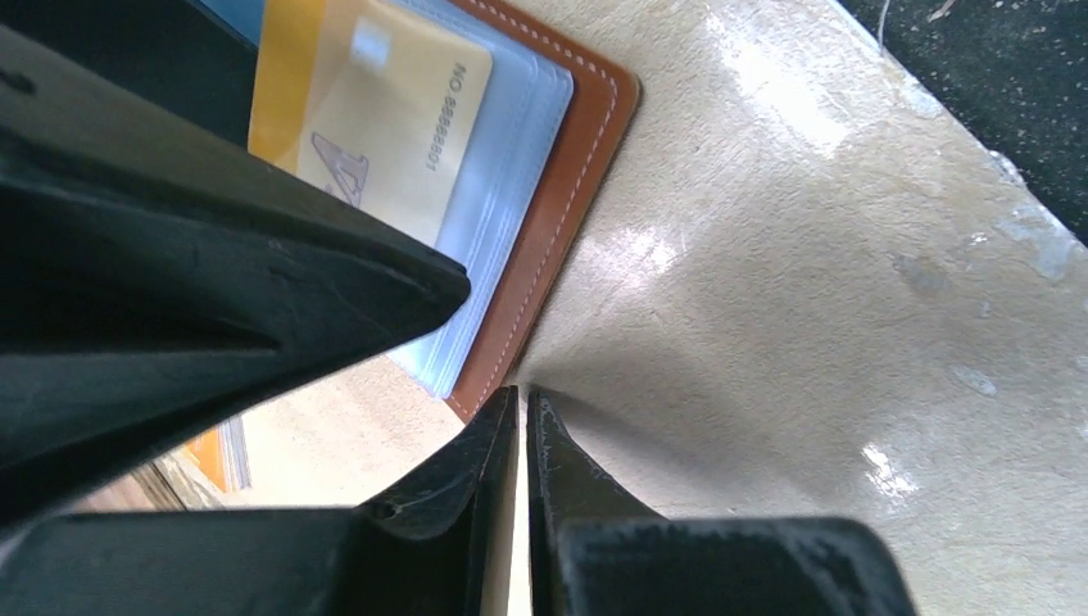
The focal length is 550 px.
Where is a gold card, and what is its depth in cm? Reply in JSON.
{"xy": [372, 77], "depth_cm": 12.9}
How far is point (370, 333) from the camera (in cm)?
9.7
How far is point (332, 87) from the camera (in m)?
0.13
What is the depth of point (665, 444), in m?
0.14
